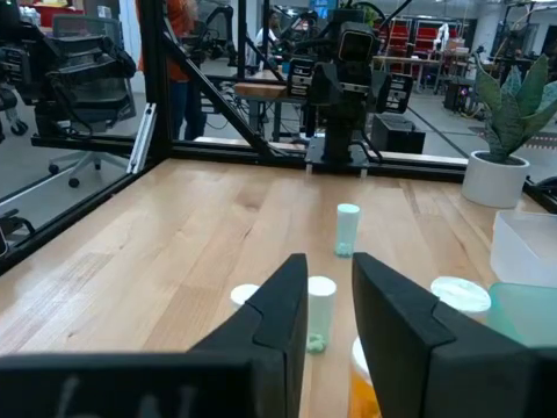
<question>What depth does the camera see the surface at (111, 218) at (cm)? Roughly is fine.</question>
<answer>54cm</answer>
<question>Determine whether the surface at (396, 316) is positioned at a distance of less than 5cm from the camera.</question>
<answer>no</answer>
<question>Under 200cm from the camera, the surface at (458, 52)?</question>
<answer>no</answer>
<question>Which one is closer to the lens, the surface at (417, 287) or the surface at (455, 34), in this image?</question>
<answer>the surface at (417, 287)</answer>
